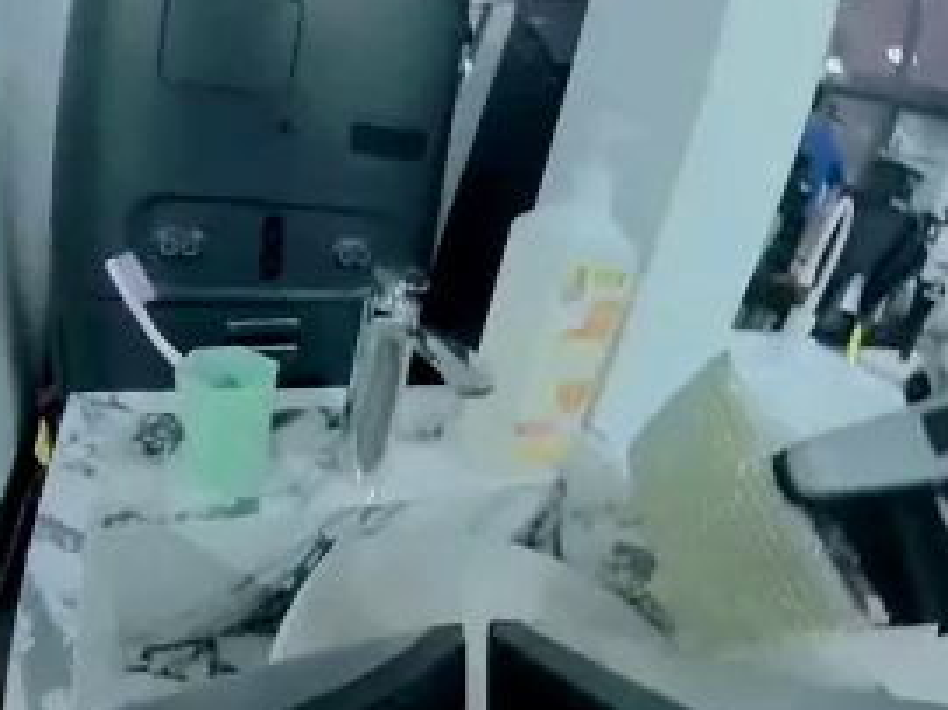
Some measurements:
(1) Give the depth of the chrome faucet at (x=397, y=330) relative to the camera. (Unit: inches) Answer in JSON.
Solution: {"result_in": 14.6}
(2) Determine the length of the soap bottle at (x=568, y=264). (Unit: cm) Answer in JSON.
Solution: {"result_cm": 26.9}
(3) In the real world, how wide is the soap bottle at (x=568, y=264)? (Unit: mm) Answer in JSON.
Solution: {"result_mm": 109}
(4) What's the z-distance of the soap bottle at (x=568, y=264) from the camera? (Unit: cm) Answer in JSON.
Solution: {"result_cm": 38.9}
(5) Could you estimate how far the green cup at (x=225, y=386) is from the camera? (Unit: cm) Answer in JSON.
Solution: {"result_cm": 35.3}
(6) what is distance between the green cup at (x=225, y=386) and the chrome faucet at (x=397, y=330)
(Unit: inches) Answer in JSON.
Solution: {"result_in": 5.0}
